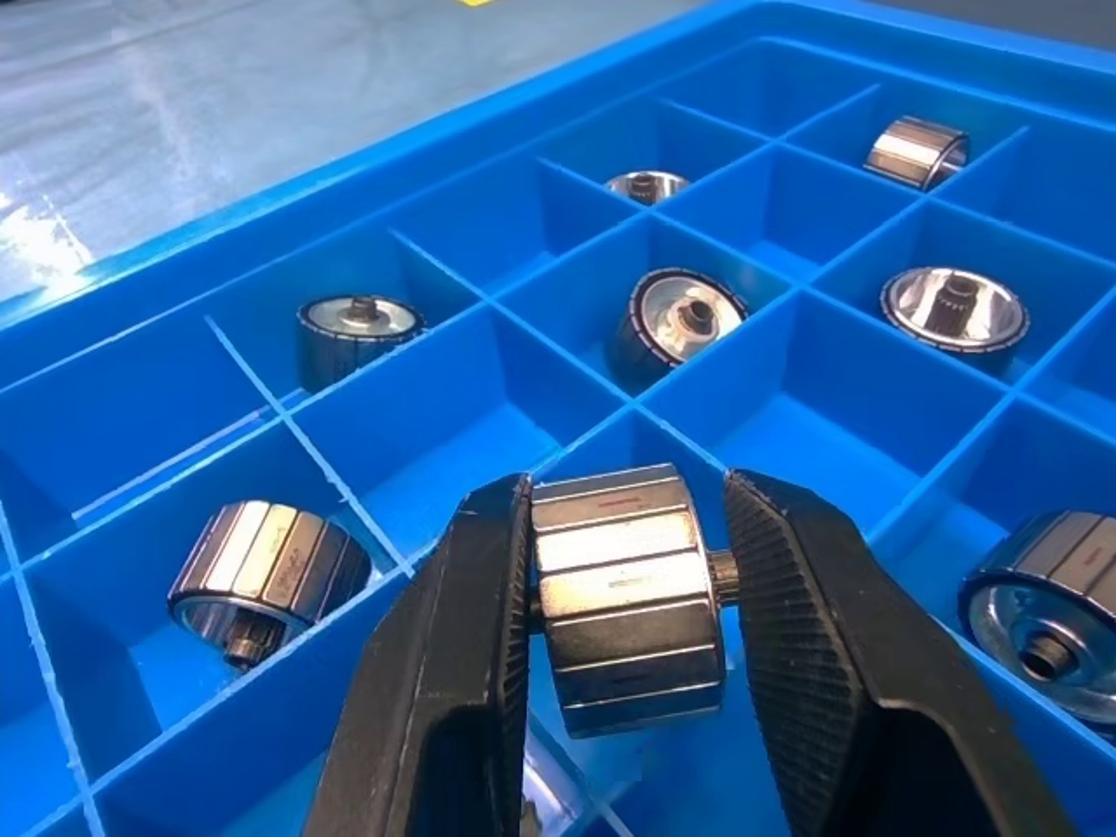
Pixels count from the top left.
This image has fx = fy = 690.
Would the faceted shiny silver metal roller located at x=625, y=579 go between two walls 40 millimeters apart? Yes.
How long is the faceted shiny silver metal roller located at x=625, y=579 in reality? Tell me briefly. around 33 millimeters
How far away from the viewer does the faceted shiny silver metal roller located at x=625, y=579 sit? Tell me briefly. Around 87 millimeters.
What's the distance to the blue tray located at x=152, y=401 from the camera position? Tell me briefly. Roughly 167 millimeters.
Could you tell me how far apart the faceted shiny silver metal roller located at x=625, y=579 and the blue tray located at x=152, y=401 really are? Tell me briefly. approx 136 millimeters
